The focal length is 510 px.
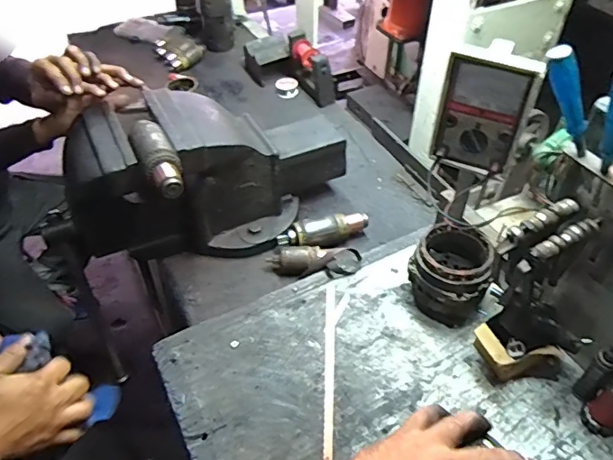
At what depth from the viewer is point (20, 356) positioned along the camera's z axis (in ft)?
1.96

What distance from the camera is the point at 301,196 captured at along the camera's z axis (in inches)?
43.77

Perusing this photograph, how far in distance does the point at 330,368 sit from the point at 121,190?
1.433 ft

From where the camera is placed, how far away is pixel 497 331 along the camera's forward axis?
2.542 ft

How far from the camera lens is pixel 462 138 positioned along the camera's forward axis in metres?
0.75

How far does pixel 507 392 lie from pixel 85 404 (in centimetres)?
59.4

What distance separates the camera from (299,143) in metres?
1.02

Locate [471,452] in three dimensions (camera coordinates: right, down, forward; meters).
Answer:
(0.134, 0.182, 0.416)

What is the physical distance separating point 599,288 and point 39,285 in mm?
1419

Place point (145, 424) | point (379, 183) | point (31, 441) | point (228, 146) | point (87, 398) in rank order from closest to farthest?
point (31, 441) → point (87, 398) → point (228, 146) → point (379, 183) → point (145, 424)

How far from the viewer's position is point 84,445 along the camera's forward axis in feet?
5.12

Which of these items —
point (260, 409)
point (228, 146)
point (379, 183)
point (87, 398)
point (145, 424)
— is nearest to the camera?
point (87, 398)

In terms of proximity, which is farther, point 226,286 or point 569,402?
point 226,286

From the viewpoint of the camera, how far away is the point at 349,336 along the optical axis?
84.9 cm

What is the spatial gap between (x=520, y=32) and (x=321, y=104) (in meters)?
0.51

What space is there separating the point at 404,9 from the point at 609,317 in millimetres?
1013

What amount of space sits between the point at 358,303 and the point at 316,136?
350 mm

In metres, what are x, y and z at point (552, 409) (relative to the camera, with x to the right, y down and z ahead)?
(0.367, 0.267, 0.757)

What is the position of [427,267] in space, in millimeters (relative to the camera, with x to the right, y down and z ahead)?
(194, 60, 816)

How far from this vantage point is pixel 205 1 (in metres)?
1.41

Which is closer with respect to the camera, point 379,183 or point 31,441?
point 31,441

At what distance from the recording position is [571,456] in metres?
0.71
